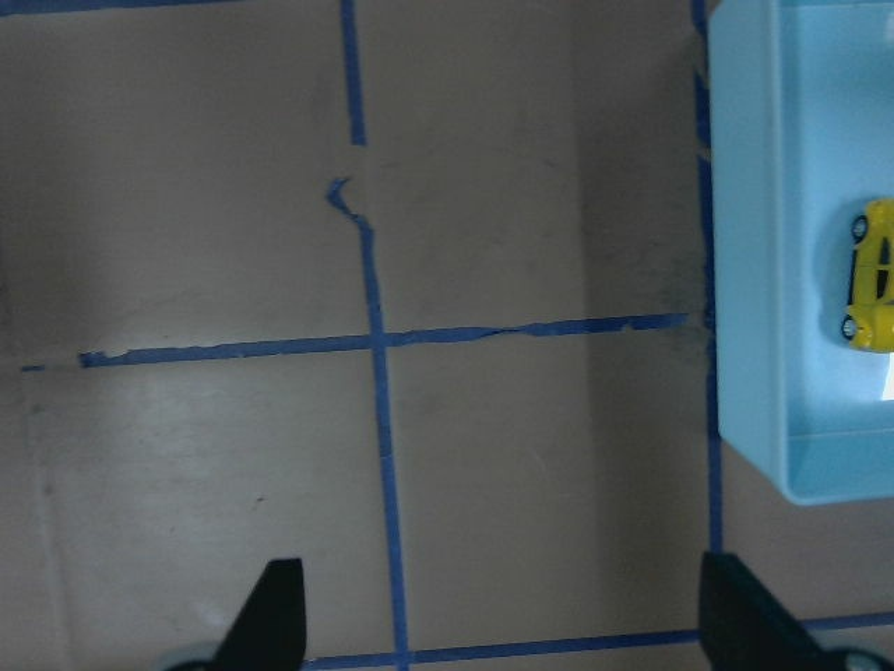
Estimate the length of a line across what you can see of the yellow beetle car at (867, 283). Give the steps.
Physical size ~ 9.9 cm
Edge pixels: (867, 206), (867, 350)
Apparent size = 350 - 206 = 144 px
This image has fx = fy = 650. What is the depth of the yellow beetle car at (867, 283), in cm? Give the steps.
Depth = focal length * physical size / apparent size = 650 * 9.9 / 144 = 44.7 cm
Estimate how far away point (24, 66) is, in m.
0.428
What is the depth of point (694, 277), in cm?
45.9
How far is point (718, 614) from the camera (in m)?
0.135
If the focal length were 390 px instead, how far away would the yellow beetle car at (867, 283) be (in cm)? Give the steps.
Depth = focal length * physical size / apparent size = 390 * 9.9 / 144 = 26.8 cm
